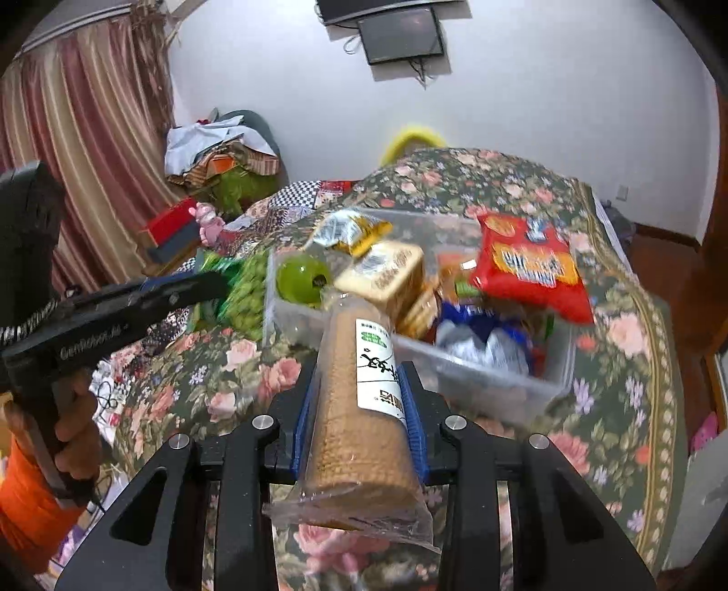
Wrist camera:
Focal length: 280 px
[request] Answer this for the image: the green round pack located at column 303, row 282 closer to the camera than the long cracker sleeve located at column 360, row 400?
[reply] no
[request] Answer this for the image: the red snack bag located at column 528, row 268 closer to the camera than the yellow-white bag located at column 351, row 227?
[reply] yes
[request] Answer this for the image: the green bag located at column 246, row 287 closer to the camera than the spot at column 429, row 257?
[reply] yes
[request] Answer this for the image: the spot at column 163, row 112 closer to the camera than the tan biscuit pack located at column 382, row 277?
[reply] no
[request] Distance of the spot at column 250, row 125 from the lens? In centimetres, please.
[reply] 143.3 centimetres
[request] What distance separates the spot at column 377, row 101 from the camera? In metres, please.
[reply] 1.234 metres
